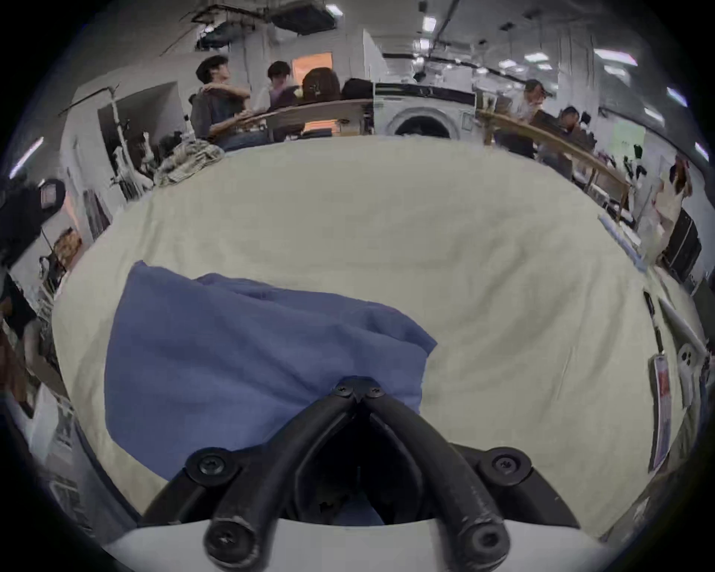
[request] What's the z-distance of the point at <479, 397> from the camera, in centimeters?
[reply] ~10.5 cm
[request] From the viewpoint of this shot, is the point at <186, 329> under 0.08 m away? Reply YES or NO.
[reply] NO
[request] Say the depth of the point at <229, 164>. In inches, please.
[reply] ~22.3 in
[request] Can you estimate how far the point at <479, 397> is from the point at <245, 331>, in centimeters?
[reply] ~15.3 cm
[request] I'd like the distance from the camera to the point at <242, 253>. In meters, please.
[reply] ~0.209 m
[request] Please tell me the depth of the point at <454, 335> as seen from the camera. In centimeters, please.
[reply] ~13.6 cm
